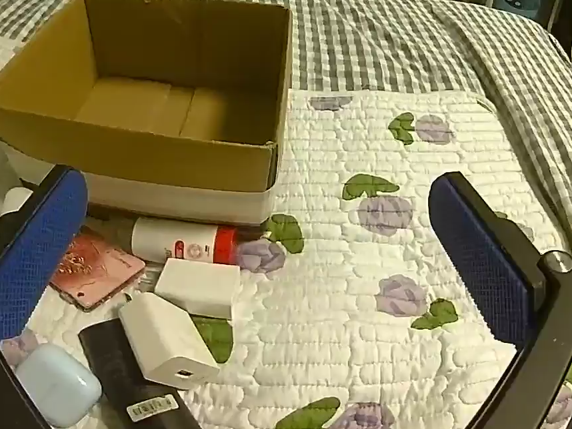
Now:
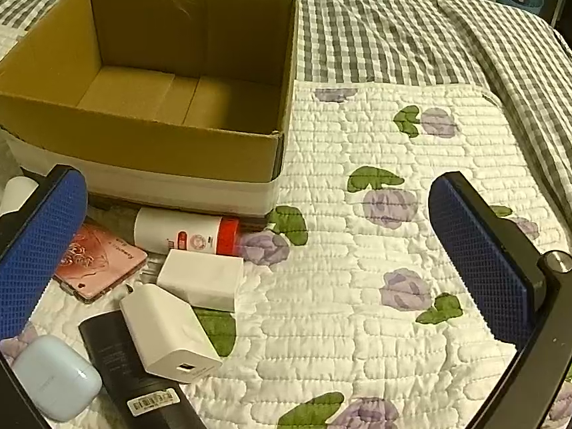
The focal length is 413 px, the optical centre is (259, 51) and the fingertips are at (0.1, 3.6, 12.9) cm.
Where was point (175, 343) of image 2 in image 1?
[173, 351]
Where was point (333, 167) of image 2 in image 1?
[328, 175]
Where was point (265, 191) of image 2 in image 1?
[261, 200]
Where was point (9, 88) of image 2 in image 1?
[7, 100]
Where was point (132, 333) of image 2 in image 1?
[131, 341]
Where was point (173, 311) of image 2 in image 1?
[171, 319]
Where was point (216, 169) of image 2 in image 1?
[212, 179]
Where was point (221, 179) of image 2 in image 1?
[217, 189]
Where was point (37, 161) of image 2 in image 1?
[35, 172]
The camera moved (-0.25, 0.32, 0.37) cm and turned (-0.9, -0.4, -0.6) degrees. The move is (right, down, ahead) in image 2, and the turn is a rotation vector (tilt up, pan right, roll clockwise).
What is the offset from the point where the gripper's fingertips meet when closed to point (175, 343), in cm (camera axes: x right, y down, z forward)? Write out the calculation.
In image 1: (173, 351)
Lens distortion: too large to triangulate
Depth ≈ 16.7 cm
Right of the camera ≈ -4.2 cm
Down from the camera ≈ 14.8 cm
Offset = (right, down, depth) - fingertips = (-4.2, 14.8, 16.7) - (0.1, 3.6, 12.9) = (-4.3, 11.2, 3.8) cm
Would the fingertips close on that exact spot? no
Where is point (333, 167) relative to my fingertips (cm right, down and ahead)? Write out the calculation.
In image 1: (328, 175)
Lens distortion: small
With the camera's turn undone = (328, 175) rotated by (0.9, 0.4, 0.6) degrees = (329, 169)
Disparity in x = 329 - 333 = -4 px, too small to triangulate
Depth ≈ 35.2 cm
Right of the camera ≈ 6.5 cm
Down from the camera ≈ 10.3 cm
Offset = (right, down, depth) - fingertips = (6.5, 10.3, 35.2) - (0.1, 3.6, 12.9) = (6.4, 6.7, 22.3) cm
Would the fingertips close on that exact spot? no
